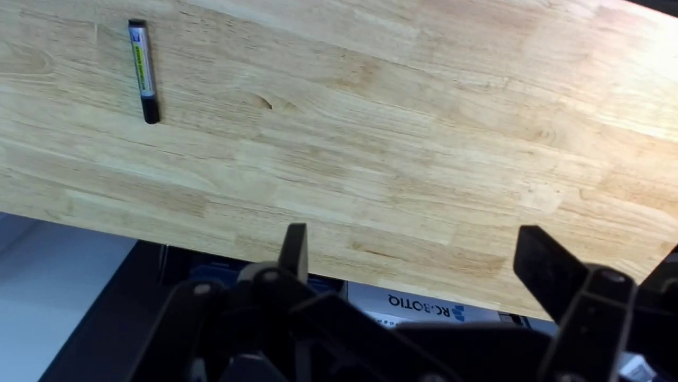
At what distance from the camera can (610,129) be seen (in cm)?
54.3

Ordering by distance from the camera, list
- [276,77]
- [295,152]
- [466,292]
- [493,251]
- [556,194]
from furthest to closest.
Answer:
[466,292] → [493,251] → [556,194] → [295,152] → [276,77]

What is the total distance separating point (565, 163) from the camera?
56.9cm

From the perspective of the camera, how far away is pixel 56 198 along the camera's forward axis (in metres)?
0.597

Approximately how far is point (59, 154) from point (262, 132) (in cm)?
29.8

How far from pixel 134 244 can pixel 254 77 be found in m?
1.066

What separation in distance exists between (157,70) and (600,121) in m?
0.598

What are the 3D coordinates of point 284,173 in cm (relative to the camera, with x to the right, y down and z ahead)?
(-8.4, -2.8, 57.7)

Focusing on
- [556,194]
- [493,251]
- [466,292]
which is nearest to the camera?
[556,194]

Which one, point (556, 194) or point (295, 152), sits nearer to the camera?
point (295, 152)

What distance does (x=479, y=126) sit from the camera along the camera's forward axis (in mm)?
540

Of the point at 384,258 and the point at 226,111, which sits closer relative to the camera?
the point at 226,111

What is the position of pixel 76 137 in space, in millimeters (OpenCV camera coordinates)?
(-372, -77, 546)

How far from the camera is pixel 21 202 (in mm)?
601

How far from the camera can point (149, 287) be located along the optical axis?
46.18 inches

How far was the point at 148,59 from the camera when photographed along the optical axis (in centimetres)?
48.1

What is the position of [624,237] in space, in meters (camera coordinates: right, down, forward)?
(0.467, 0.074, 0.642)

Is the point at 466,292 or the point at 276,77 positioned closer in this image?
the point at 276,77

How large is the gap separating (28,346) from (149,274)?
327mm

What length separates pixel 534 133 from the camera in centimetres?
54.5

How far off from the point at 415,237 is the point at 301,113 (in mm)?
276

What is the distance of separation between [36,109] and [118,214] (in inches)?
7.14

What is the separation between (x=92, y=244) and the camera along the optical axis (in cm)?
130.7
